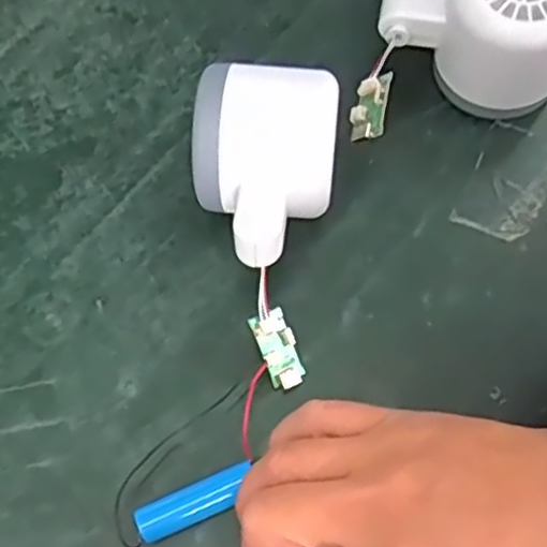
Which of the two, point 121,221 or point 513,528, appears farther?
point 121,221

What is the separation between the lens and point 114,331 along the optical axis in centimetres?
30.6

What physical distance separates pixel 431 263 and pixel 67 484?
7.12 inches

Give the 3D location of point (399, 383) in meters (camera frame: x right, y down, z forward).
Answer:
(0.052, 0.045, 0.287)

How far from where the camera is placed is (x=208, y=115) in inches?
11.00

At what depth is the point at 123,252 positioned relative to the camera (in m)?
0.320

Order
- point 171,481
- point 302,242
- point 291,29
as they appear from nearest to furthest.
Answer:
point 171,481
point 302,242
point 291,29

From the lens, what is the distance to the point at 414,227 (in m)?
0.317

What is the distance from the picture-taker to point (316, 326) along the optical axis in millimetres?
302

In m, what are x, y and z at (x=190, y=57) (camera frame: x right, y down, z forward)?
(-0.040, -0.104, 0.356)

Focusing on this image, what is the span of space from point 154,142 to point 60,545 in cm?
18.4

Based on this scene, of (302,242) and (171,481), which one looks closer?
(171,481)

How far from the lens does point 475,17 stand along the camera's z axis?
296mm

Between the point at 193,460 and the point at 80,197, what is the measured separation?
0.133m

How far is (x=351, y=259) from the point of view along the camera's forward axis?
0.315 m

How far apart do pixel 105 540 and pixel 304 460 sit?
0.094 m

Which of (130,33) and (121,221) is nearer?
(121,221)

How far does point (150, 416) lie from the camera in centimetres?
29.1

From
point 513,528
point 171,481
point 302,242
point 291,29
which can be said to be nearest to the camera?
point 513,528

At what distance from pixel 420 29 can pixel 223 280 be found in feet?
0.454

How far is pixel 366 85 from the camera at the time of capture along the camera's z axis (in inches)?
12.23

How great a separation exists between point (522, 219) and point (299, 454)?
0.500 feet

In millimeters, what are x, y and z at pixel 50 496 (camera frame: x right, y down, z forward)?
(-91, 91, 281)
